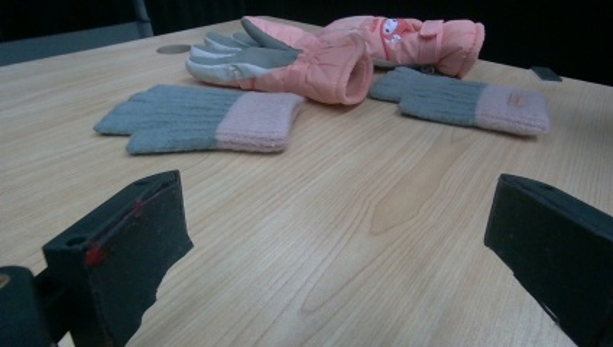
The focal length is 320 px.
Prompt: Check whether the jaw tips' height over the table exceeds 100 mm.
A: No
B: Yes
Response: A: No

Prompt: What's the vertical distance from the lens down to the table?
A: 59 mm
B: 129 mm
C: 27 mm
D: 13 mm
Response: B: 129 mm

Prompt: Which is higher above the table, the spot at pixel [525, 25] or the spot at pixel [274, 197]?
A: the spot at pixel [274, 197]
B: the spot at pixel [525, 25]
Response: B: the spot at pixel [525, 25]

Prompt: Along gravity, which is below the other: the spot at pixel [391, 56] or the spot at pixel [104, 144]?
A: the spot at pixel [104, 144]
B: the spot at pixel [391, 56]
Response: A: the spot at pixel [104, 144]

